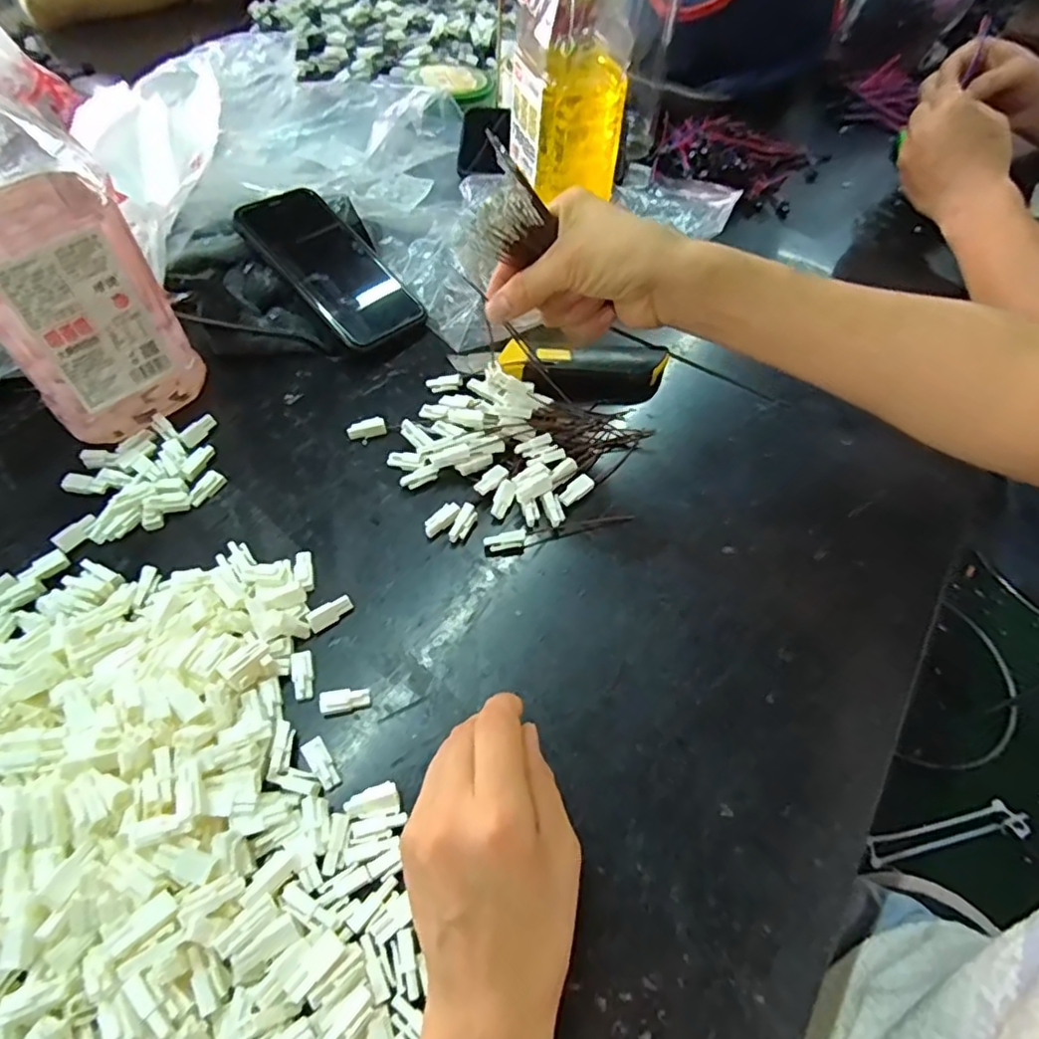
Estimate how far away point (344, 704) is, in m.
0.325
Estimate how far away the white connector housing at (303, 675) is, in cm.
33.4
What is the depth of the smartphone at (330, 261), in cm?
48.2
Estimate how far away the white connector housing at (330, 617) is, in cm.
35.4
